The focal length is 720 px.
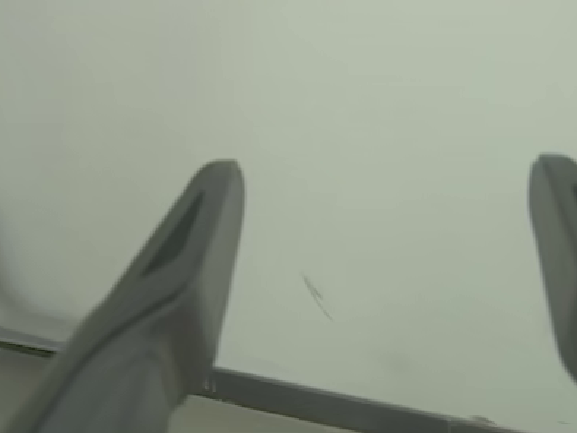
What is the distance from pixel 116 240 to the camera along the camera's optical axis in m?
0.964

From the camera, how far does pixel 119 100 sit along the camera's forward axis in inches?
34.58

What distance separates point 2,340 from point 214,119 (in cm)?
46.3

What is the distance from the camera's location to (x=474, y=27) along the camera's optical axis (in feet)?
2.206

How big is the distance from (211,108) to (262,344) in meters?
0.311

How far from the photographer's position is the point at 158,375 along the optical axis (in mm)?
83

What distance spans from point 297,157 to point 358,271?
0.150m

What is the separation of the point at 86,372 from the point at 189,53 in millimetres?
769

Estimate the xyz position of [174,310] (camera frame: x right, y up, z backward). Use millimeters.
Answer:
(-13, -11, -85)

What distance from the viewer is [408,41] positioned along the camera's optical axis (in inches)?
27.80

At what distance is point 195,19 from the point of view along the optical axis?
31.34 inches

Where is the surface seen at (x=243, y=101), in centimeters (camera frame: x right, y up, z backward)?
(-5.0, 12.8, -81.0)

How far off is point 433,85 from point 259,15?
0.652ft

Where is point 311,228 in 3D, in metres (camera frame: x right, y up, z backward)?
(0.028, -0.014, -0.838)

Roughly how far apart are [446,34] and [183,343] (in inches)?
25.61

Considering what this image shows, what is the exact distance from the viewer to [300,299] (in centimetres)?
88.5

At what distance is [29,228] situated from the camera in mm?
1019

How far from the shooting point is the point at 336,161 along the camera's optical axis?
2.594 feet
